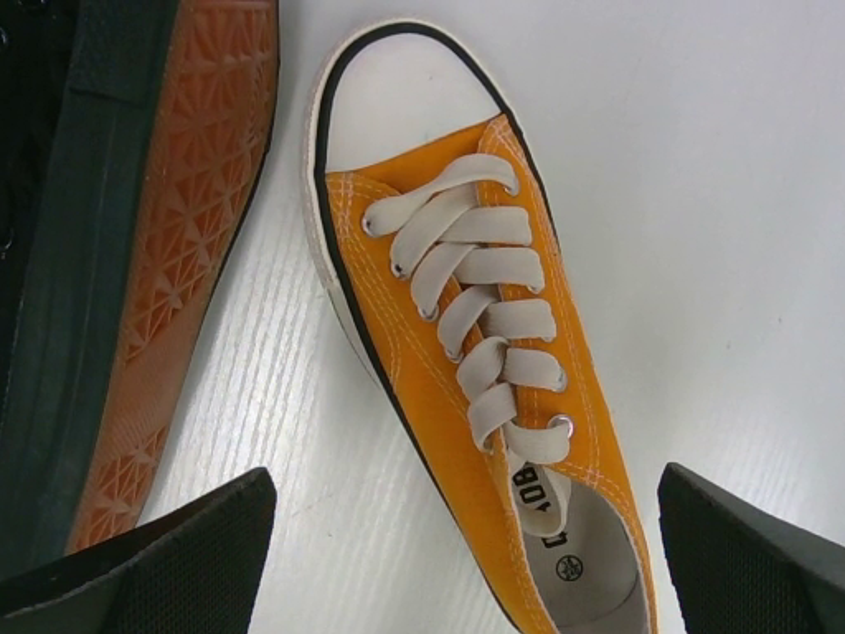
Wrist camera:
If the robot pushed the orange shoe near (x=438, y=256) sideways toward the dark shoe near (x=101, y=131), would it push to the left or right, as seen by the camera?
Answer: Left.
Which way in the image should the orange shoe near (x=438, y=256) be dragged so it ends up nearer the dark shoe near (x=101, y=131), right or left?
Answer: Left.
